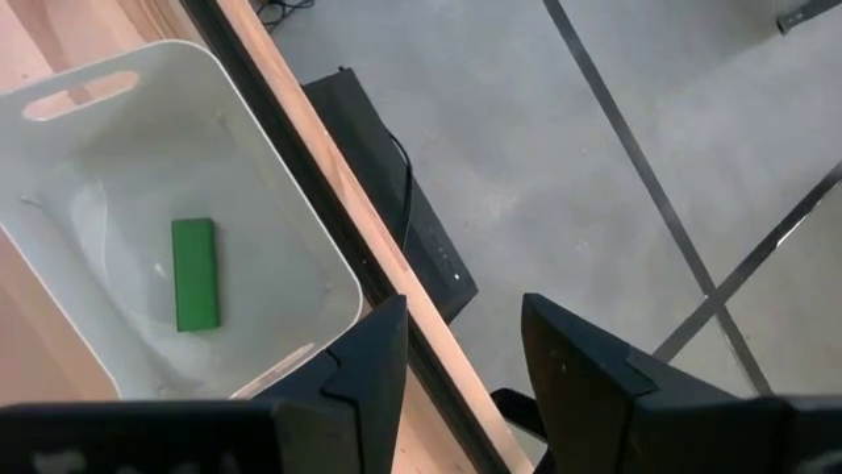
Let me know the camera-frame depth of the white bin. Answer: 29.7cm
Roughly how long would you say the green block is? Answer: 7.5cm
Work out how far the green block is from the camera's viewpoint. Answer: 28.9cm
